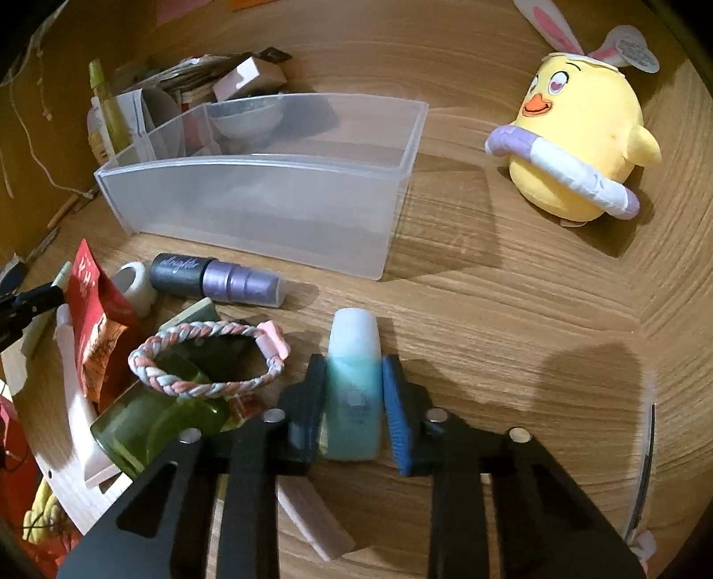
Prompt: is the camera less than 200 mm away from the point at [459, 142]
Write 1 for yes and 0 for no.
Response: 0

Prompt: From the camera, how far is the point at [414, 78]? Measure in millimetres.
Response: 255

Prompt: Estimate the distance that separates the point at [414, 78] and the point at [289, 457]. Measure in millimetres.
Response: 378

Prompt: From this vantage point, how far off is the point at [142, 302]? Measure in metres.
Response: 0.141

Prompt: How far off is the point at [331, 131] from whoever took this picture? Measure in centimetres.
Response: 24.0

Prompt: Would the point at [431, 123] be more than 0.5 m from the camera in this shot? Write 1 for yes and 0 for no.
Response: 0

